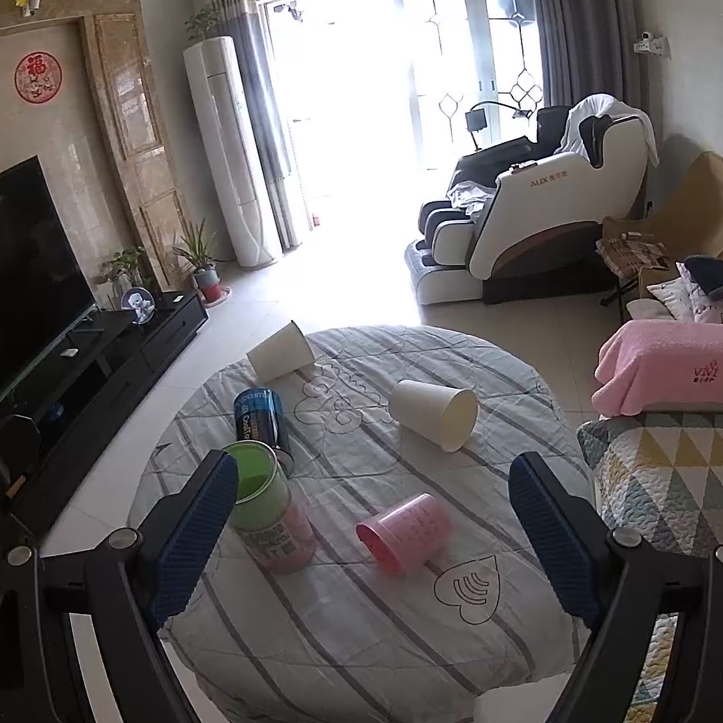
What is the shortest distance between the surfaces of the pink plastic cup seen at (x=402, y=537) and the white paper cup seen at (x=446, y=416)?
roughly 3.3 inches
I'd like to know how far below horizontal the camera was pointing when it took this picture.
roughly 38 deg
